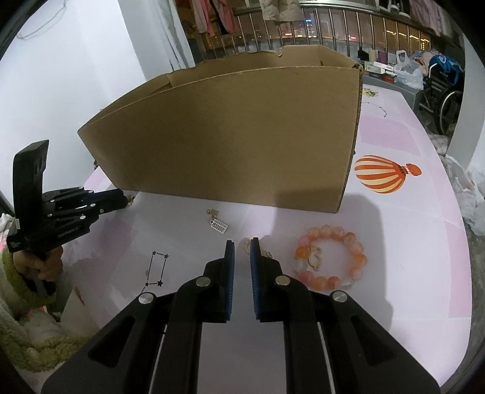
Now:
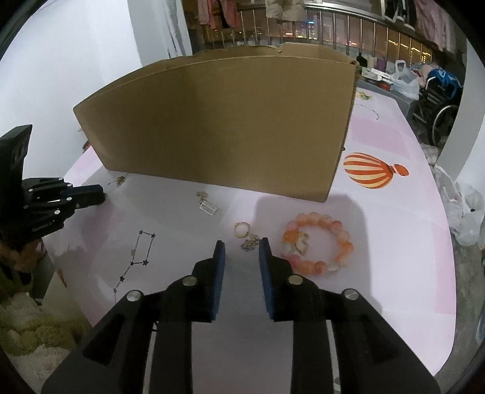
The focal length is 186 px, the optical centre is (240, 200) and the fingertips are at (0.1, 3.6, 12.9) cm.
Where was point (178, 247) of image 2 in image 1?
[191, 267]
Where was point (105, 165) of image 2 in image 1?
[115, 184]
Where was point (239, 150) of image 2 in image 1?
[245, 165]
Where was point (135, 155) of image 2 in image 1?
[144, 173]
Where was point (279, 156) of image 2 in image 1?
[286, 170]
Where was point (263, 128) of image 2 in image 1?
[268, 143]
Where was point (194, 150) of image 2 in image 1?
[200, 168]
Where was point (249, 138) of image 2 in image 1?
[254, 154]
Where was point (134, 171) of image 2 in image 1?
[144, 190]
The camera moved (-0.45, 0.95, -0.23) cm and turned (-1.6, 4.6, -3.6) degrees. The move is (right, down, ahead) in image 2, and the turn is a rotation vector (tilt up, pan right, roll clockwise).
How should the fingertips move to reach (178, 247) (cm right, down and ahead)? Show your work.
Same point in image 1: (191, 267)
Lens distortion: too large to triangulate
Depth ≈ 14.0 cm
Right of the camera ≈ -4.9 cm
Down from the camera ≈ 3.7 cm
Offset = (right, down, depth) − fingertips = (-4.9, 3.7, 14.0) − (0.1, 3.6, 12.9) = (-5.0, 0.1, 1.1) cm
Would closing now pinch that exact spot? maybe
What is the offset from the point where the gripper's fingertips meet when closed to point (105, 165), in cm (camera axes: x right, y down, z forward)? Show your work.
Same point in image 1: (115, 184)
Lens distortion: too large to triangulate
Depth ≈ 22.4 cm
Right of the camera ≈ -20.3 cm
Down from the camera ≈ -5.4 cm
Offset = (right, down, depth) − fingertips = (-20.3, -5.4, 22.4) − (0.1, 3.6, 12.9) = (-20.4, -9.0, 9.5) cm
Would closing now pinch that exact spot? no
